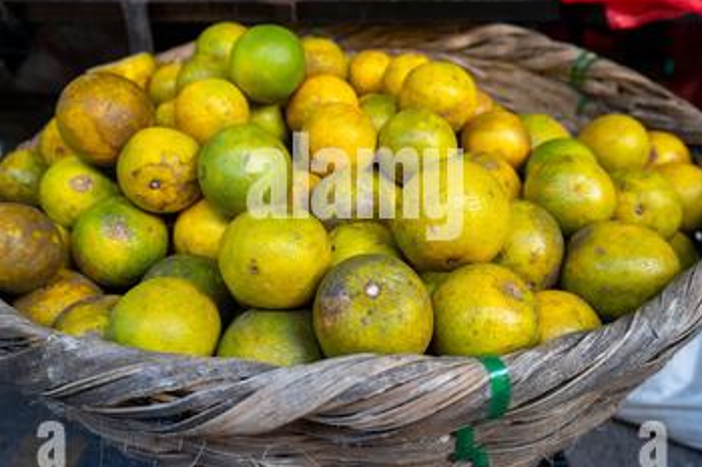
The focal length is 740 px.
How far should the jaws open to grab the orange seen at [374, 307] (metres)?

About 0.069 m

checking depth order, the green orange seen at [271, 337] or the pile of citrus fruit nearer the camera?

The green orange

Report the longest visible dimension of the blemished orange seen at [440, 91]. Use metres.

About 0.063 m

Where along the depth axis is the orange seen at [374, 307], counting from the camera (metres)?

About 0.436 m

